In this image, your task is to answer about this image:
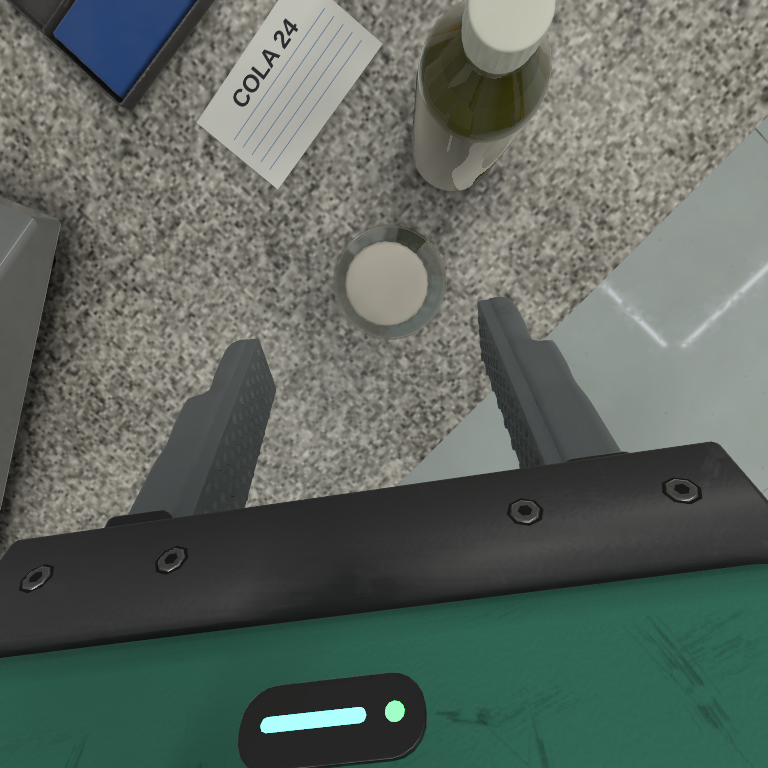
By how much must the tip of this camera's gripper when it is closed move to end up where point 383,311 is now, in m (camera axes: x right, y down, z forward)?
(0.004, -0.016, 0.034)

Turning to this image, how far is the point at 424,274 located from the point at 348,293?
0.029 meters

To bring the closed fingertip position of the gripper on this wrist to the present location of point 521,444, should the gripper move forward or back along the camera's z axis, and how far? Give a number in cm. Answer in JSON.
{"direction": "back", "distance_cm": 5.0}

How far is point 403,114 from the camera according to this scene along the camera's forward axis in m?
0.385

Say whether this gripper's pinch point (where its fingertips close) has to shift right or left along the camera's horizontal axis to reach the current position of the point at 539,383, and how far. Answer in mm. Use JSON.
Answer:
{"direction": "right", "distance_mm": 38}

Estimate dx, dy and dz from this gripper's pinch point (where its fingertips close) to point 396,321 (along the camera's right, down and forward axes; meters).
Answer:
(0.009, -0.012, 0.034)

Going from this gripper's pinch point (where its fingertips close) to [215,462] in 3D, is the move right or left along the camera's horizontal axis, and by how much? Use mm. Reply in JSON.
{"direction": "left", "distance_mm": 34}

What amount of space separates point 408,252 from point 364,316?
0.095ft

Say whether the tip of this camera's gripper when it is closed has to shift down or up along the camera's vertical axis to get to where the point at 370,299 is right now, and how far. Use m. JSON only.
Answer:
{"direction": "up", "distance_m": 0.020}

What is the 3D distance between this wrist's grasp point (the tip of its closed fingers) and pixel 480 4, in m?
0.129

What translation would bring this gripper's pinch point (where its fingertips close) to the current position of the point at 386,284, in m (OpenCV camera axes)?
(0.005, -0.026, 0.032)

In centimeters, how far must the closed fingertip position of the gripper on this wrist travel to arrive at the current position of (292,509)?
9.1

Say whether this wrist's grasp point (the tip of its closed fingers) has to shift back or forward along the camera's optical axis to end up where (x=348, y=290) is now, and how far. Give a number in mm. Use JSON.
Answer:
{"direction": "forward", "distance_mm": 32}

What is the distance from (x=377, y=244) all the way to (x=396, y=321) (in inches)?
1.15

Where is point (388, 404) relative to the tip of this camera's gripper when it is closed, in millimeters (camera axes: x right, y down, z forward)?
(7, 29, 265)

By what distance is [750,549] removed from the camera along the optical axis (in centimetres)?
6.1

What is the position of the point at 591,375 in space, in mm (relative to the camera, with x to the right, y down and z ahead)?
(527, -22, 1323)

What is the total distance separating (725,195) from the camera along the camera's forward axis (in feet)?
4.033

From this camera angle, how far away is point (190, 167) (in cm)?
39.7

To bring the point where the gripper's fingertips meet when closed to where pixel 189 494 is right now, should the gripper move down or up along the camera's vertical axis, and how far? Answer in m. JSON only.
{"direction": "down", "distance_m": 0.034}
